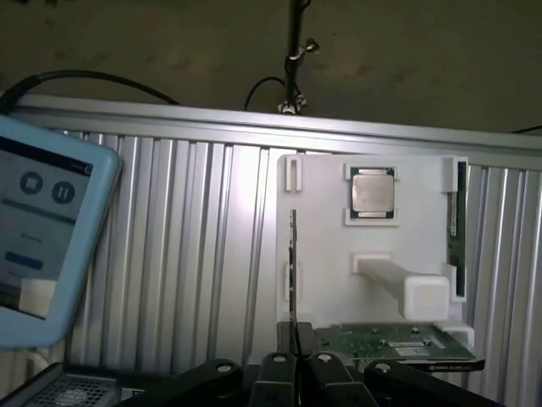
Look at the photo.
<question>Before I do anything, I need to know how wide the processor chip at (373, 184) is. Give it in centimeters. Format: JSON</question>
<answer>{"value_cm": 4.3}</answer>
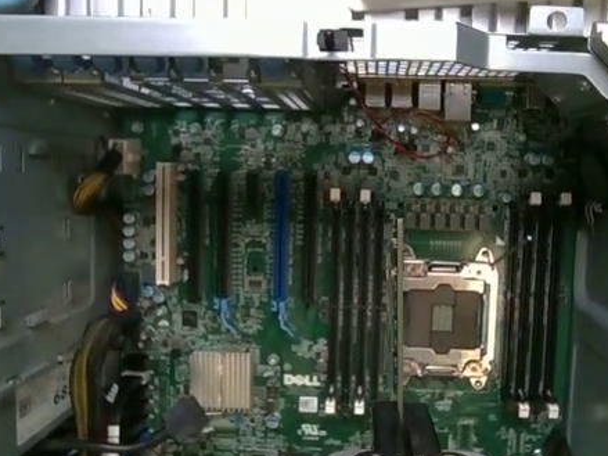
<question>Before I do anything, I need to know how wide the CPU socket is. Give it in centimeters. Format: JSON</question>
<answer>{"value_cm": 6.6}</answer>
